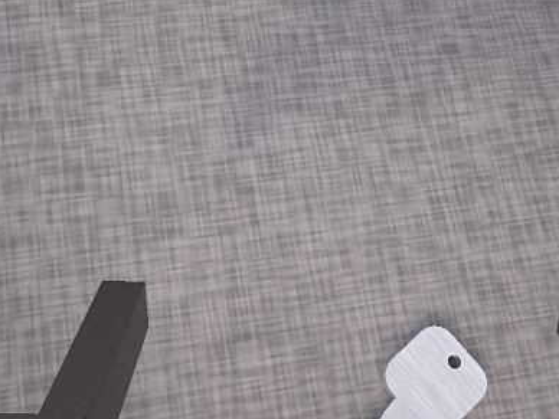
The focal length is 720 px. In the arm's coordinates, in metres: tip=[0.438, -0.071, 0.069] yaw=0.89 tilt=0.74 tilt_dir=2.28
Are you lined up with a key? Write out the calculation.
Key: at (419, 395)
Where the gripper would land if lowered straight down: (306, 332)
Gap right in the picture ≈ 0.031 m
Gap up in the picture ≈ -0.016 m
Picture right, in the arm's axes = (cos(yaw), sin(yaw)) = (cos(0.89), sin(0.89)) = (0.629, 0.777)
Picture up, in the arm's axes = (-sin(yaw), cos(yaw)) = (-0.777, 0.629)
Move = gap right · picture right + gap up · picture up = 0.031 · (0.629, 0.777) + (-0.016) · (-0.777, 0.629) = (0.032, 0.014) m
Goal = tip + move = (0.438, -0.071) + (0.032, 0.014) = (0.470, -0.057) m
Length of the move = √(0.032² + 0.014²) = 0.035 m
Lined up (within 0.02 m)? 0.035 ≥ 0.02, so no
